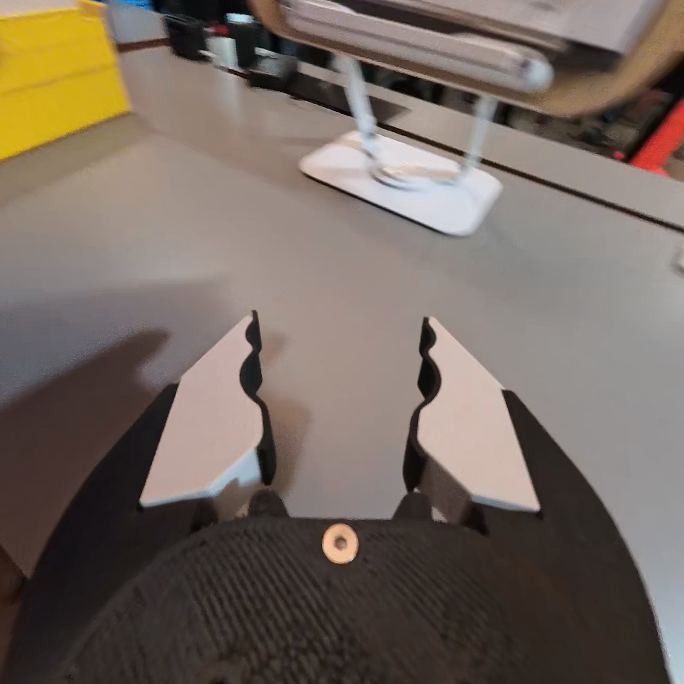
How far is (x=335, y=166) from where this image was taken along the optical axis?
0.374 metres

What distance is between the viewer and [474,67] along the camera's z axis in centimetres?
20.3

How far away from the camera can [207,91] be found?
488mm

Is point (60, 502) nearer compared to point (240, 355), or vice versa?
point (240, 355)

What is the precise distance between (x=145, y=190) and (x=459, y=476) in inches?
15.52

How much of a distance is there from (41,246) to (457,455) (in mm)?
359

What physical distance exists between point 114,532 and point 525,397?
0.234 meters

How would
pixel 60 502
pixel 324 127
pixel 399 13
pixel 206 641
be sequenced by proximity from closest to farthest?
pixel 206 641, pixel 60 502, pixel 399 13, pixel 324 127

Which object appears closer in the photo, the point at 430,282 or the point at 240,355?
the point at 240,355

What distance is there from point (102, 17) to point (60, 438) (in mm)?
483

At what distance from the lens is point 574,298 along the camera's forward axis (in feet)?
0.901

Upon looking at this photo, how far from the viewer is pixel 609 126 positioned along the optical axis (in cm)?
251.8

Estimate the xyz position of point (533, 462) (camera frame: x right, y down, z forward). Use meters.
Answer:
(0.044, 0.027, 0.067)

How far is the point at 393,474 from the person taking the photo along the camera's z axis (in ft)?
0.571

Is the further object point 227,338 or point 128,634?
point 227,338

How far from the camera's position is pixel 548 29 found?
0.186m

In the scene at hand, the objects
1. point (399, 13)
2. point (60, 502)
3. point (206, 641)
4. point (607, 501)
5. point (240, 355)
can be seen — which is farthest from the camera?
point (399, 13)

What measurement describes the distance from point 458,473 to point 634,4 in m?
0.288

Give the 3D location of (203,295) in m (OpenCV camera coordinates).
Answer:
(-0.112, -0.038, 0.240)

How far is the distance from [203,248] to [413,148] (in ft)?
1.106

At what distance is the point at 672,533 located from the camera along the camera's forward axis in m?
0.168

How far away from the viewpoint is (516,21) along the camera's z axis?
191 mm

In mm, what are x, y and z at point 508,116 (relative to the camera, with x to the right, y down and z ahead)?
(1078, -1456, 1882)
